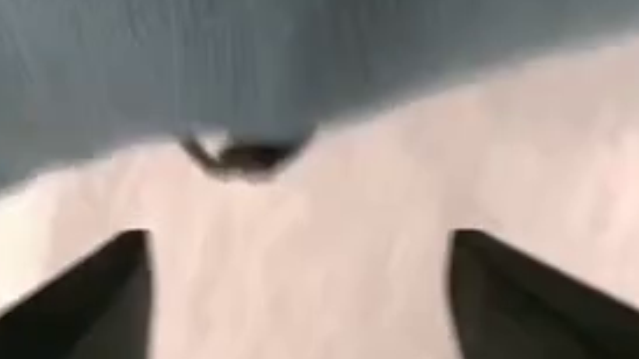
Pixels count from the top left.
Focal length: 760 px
Prompt: Please report how much more distance separates the camera from the spot at pixel <495, 141> than from the spot at pixel <341, 43>.
Response: I'd say 4.0 cm.

Prompt: I'd like the distance from the camera to the spot at pixel <378, 222>.
Response: Estimated at 24.3 cm.

Prompt: Checking: how far is the spot at pixel <309, 357> from my camera right now?
Response: The spot at pixel <309, 357> sits about 26.6 cm away.

Prompt: Tell me how far it is between the spot at pixel <530, 180> and the spot at pixel <374, 248>.
Response: I'd say 5.3 cm.

Prompt: From the camera, how far is the spot at pixel <530, 180>?
Response: About 24.4 cm.

Prompt: camera to the spot at pixel <355, 66> distance pls
Response: The spot at pixel <355, 66> sits about 19.8 cm away.

Prompt: Give the depth of the spot at pixel <374, 248> relative to the camera.
Response: Somewhere near 24.7 cm.

